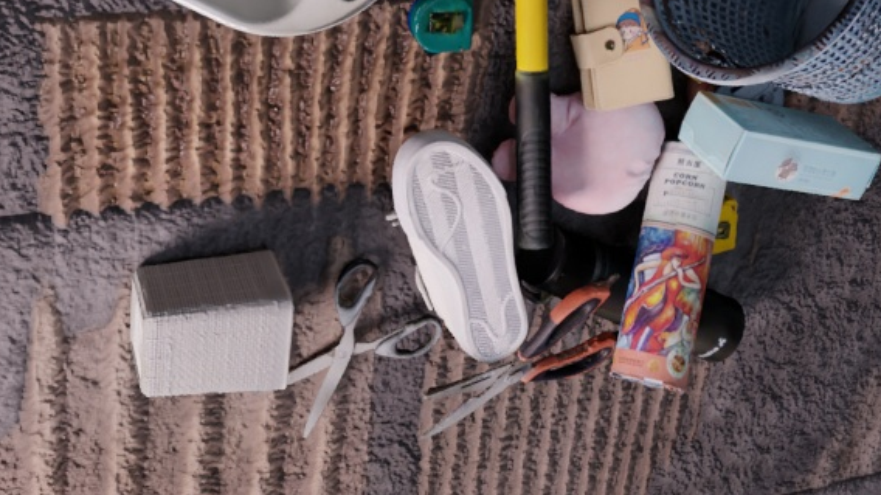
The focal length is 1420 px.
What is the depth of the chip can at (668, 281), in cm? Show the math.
Opposite edges: (685, 144), (639, 384)
True size across the line of sight ~ 21.9 cm
Size in the image = sqrt((685 - 639)**2 + (384 - 144)**2) = 244 px
Depth = focal length * true size / size in the image = 1420 * 21.9 / 244 = 127.5 cm
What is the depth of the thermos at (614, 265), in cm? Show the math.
Opposite edges: (517, 250), (742, 338)
True size across the line of sight ~ 22.9 cm
Size in the image = sqrt((742 - 517)**2 + (338 - 250)**2) = 242 px
Depth = focal length * true size / size in the image = 1420 * 22.9 / 242 = 134.4 cm
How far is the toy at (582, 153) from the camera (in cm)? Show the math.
Opposite edges: (493, 155), (660, 153)
True size across the line of sight ~ 14.6 cm
Size in the image = sqrt((660 - 493)**2 + (155 - 153)**2) = 167 px
Depth = focal length * true size / size in the image = 1420 * 14.6 / 167 = 124.1 cm
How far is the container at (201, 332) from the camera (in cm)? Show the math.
Opposite edges: (130, 322), (293, 322)
True size across the line of sight ~ 13.1 cm
Size in the image = 293 - 130 = 163 px
Depth = focal length * true size / size in the image = 1420 * 13.1 / 163 = 114.1 cm
